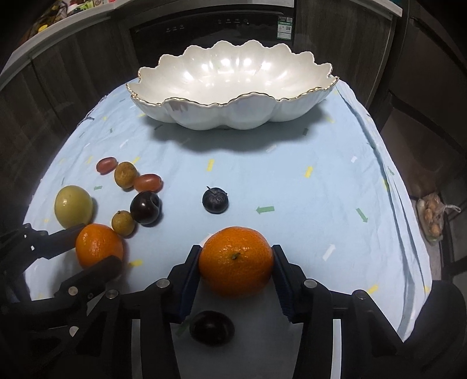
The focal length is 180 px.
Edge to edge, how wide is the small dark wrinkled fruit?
Somewhere near 22mm.
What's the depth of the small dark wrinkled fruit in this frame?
Somewhere near 142mm.
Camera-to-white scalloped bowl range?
Maybe 144mm.
